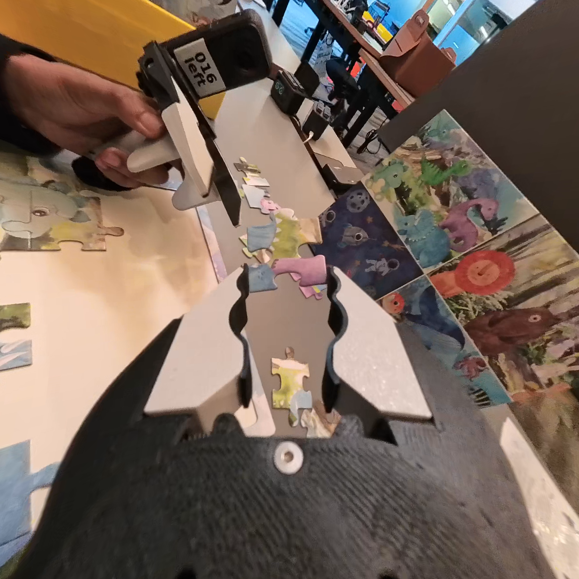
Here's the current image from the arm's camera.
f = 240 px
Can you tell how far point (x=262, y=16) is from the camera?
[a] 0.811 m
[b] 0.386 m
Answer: [a] 0.811 m
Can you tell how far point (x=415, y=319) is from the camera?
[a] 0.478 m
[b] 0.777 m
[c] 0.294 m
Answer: [c] 0.294 m
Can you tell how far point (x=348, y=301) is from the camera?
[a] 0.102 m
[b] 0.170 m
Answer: [a] 0.102 m
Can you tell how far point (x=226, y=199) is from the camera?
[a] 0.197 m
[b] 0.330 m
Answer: [a] 0.197 m
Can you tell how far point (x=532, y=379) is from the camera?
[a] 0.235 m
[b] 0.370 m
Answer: [a] 0.235 m
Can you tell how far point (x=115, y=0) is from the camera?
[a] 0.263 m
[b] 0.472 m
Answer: [a] 0.263 m
